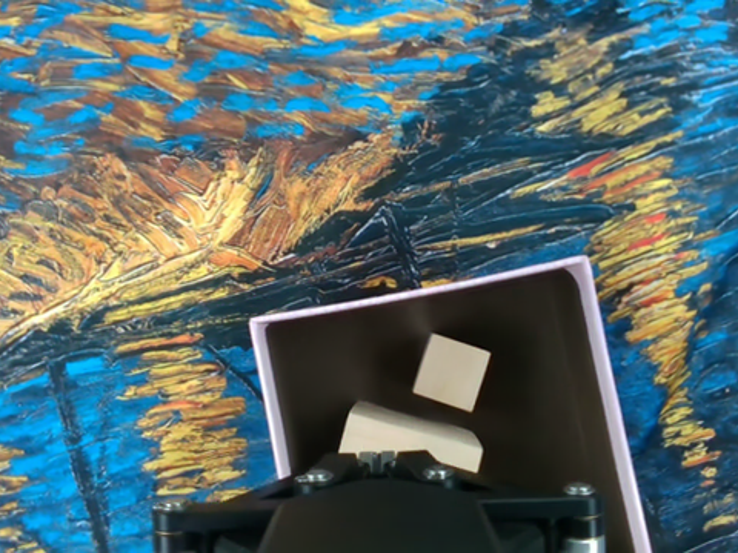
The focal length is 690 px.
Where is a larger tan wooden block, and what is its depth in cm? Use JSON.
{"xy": [382, 429], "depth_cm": 30.5}
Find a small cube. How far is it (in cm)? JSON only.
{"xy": [454, 363], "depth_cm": 33.4}
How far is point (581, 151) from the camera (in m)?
0.368
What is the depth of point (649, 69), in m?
0.365
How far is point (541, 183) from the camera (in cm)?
36.8
